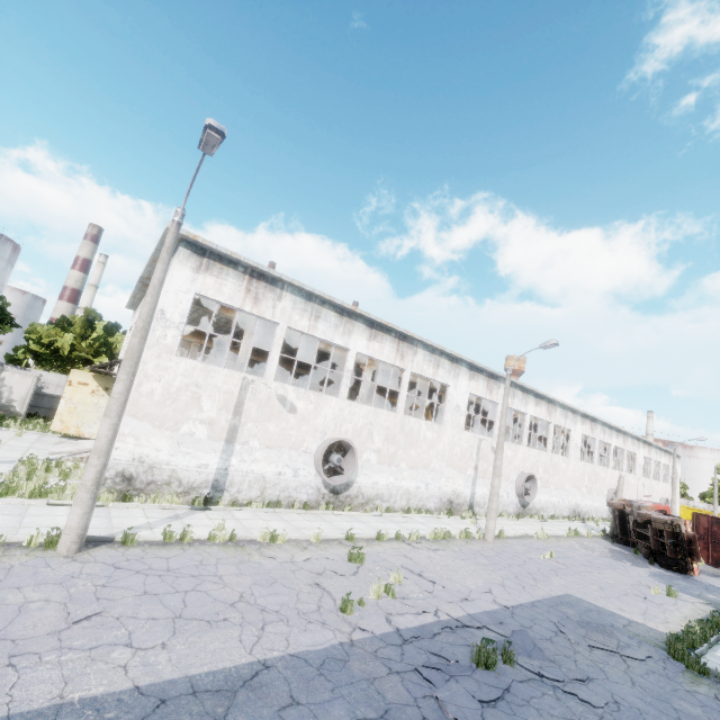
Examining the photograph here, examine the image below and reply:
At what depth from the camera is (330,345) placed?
2138 cm

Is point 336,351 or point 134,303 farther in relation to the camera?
point 134,303

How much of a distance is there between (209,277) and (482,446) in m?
20.3

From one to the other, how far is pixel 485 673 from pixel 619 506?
24.9m

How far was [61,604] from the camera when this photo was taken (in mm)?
6375

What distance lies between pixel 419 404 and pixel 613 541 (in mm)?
16142

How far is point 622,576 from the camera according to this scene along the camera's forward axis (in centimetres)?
1628

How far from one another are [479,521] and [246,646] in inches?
781

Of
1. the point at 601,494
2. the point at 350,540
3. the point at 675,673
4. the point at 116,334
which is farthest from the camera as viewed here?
the point at 601,494

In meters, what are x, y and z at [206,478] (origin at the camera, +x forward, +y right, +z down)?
(14.26, -6.08, 4.70)

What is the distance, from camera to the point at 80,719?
4.32m

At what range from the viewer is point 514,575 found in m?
13.3

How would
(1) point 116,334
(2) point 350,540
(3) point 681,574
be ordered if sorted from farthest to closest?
(1) point 116,334, (3) point 681,574, (2) point 350,540

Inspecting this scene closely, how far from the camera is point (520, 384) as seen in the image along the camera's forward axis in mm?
27625

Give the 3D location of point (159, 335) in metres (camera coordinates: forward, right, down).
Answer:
(13.46, -7.51, -0.90)

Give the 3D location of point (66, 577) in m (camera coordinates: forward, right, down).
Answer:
(7.25, -5.91, 4.39)

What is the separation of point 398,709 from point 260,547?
6.31 metres

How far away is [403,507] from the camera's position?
806 inches

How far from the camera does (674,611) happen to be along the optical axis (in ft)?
42.2

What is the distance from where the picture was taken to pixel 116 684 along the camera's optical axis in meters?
4.93

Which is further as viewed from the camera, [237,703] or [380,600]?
[380,600]

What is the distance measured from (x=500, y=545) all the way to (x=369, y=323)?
12842 mm
